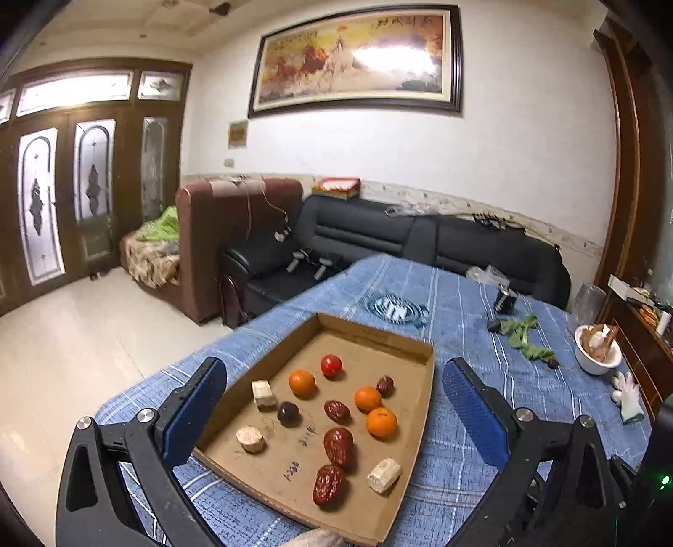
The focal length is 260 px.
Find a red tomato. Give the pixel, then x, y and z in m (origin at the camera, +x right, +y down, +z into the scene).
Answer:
(330, 364), at (-0.006, 0.108, 0.336)

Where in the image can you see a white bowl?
(594, 351)

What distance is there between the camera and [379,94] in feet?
4.800

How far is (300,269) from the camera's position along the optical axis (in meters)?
1.575

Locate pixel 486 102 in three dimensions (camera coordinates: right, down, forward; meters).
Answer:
(0.978, -1.174, 1.154)

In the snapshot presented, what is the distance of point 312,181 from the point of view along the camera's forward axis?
1.967 meters

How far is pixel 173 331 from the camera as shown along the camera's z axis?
150.6 cm

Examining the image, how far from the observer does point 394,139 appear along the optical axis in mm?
1559

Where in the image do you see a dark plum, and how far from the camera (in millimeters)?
(288,412), 259 millimeters

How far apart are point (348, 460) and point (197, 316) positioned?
1.645m

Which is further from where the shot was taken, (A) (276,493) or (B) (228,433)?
(B) (228,433)

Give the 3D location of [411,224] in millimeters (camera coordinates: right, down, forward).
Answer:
(451, -344, 1456)

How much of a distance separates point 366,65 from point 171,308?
7.854 feet

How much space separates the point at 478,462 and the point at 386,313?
354 millimetres

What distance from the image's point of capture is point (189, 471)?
6.79 inches

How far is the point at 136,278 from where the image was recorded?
1.904 meters

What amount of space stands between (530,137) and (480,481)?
1.811m

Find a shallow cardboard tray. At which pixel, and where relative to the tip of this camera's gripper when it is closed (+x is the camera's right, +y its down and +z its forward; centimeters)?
(419, 423), offset (9.6, 12.5, 12.2)

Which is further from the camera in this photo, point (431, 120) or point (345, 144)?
point (345, 144)

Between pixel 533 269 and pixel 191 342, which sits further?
pixel 191 342

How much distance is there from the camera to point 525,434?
0.174 feet
